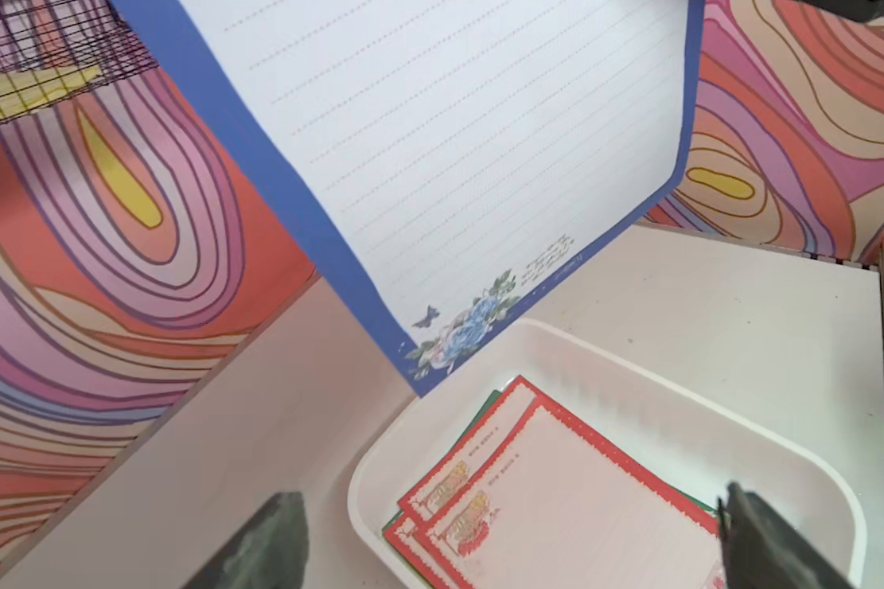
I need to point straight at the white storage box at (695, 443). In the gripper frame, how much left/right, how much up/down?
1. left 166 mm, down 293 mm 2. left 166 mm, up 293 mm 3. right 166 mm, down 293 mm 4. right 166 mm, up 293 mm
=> 3
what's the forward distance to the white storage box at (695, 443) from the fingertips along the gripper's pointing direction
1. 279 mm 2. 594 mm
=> 1
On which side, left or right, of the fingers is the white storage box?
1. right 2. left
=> 1
